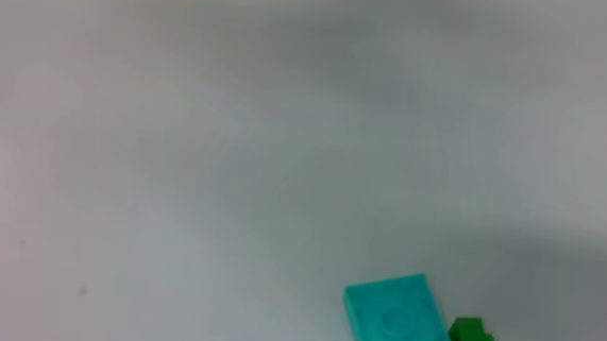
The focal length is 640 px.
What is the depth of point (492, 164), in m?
0.294
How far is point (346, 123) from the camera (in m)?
0.298
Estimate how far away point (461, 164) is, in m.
0.292
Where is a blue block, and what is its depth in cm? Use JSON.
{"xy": [397, 322], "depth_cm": 23.1}
